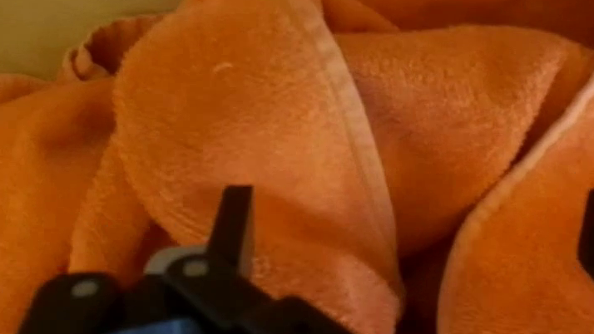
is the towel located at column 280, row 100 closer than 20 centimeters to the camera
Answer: Yes.
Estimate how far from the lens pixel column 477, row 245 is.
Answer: Approximately 19.0 centimeters.
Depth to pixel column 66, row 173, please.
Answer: Approximately 23.5 centimeters.
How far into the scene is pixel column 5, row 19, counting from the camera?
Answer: Approximately 27.9 centimeters.
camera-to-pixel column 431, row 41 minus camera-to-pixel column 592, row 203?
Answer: Approximately 3.6 centimeters.
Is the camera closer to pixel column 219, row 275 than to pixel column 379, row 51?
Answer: Yes.
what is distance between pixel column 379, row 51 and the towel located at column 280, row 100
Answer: Approximately 3.8 centimeters.
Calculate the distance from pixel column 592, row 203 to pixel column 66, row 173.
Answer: Approximately 18.2 centimeters.
